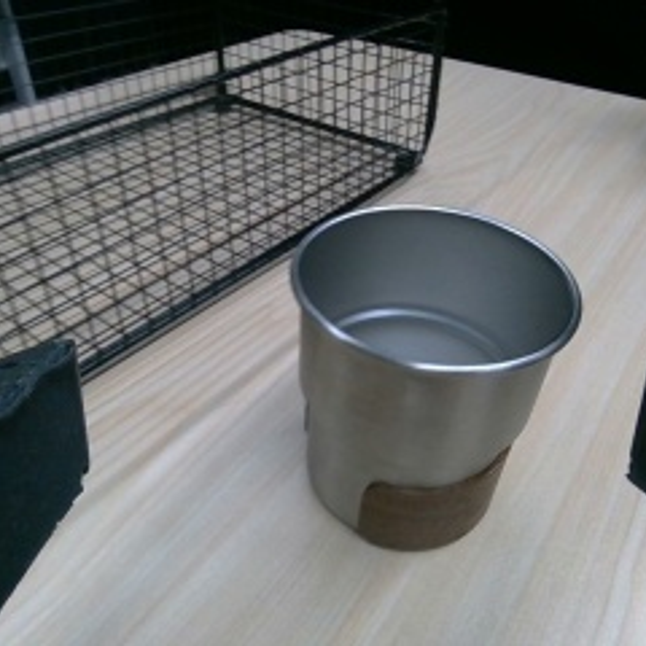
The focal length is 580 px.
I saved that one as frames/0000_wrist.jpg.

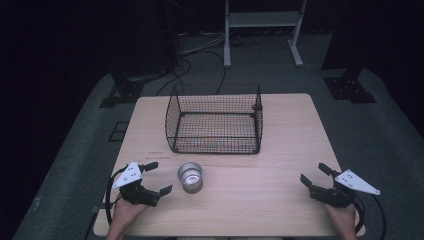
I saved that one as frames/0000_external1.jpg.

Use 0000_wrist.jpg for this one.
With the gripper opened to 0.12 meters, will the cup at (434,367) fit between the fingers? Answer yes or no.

yes

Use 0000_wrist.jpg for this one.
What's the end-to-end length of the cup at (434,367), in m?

0.107 meters

